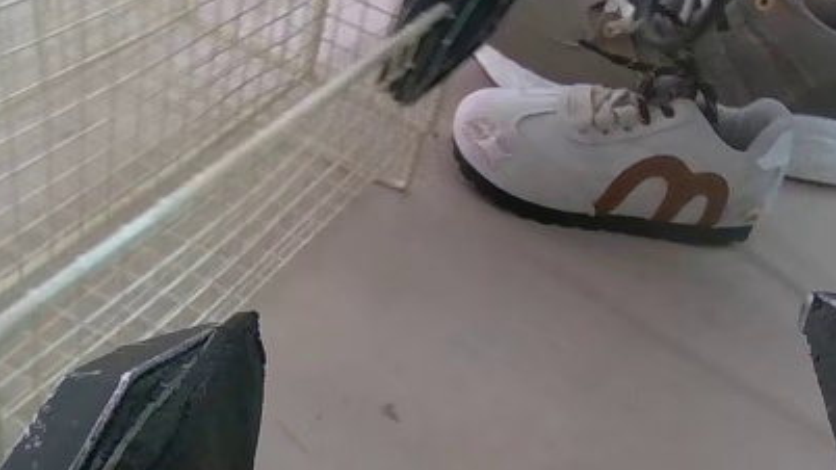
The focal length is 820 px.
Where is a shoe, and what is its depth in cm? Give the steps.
Position in the image: (577, 157)
Endpoints: (456, 149), (783, 176)
Size in the image = sqrt((783 - 456)**2 + (176 - 149)**2) = 328 px
True size ~ 15.8 cm
Distance from the camera = focal length * true size / size in the image = 820 * 15.8 / 328 = 39.5 cm
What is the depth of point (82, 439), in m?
0.066
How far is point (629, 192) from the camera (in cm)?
38.5
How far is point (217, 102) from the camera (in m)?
0.411
